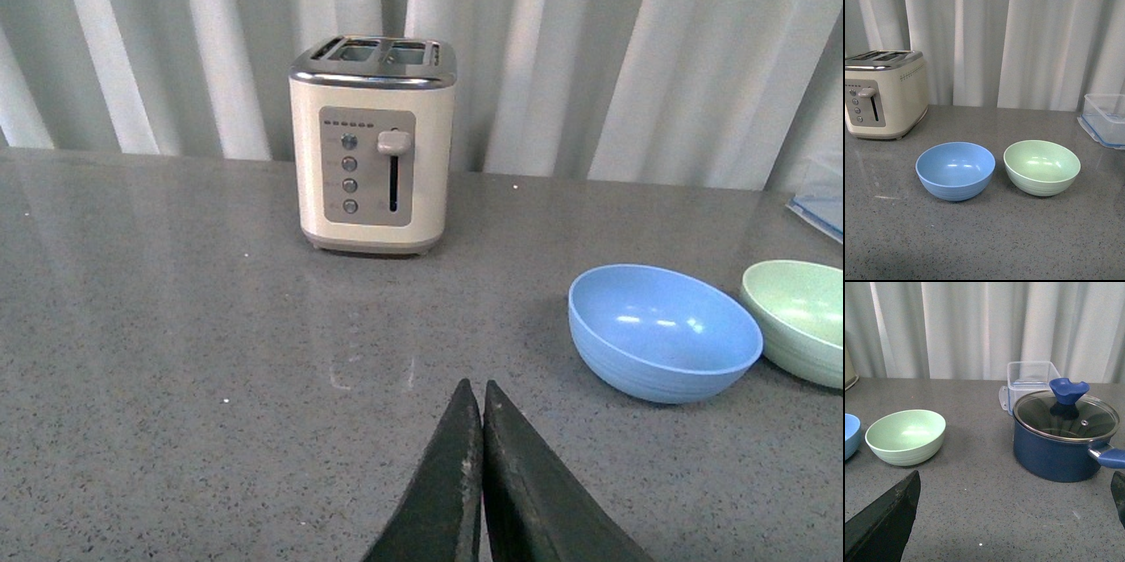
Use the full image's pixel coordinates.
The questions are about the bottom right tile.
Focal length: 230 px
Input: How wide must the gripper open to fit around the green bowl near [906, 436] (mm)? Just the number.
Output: 128
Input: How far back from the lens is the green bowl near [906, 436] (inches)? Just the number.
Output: 18.1
